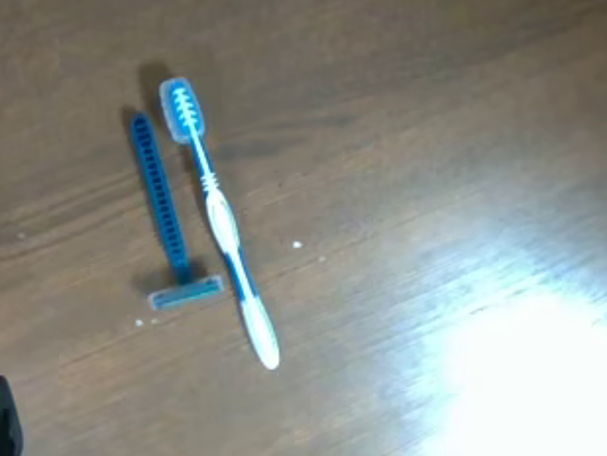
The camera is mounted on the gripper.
**Question:** In this photo, does the surface at <399, 435> lie less than 660 mm from the point the shot was taken from?
1) Yes
2) No
**Answer:** 1

**Question:** So how far away from us is the surface at <391, 154> in this picture?
1) 807 mm
2) 408 mm
3) 1596 mm
**Answer:** 2

**Question:** Could you estimate how far the surface at <472, 97> is from the camera?
1) 659 mm
2) 411 mm
**Answer:** 2

